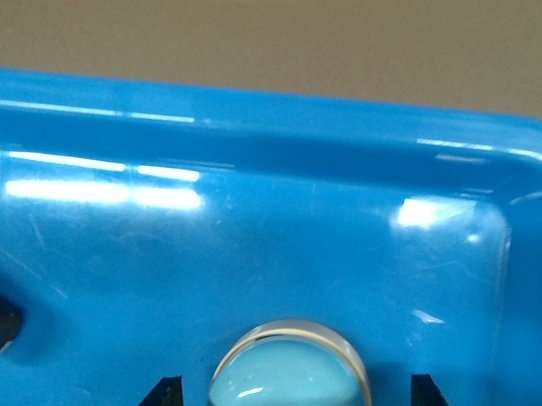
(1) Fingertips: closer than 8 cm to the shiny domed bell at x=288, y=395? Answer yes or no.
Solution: Yes
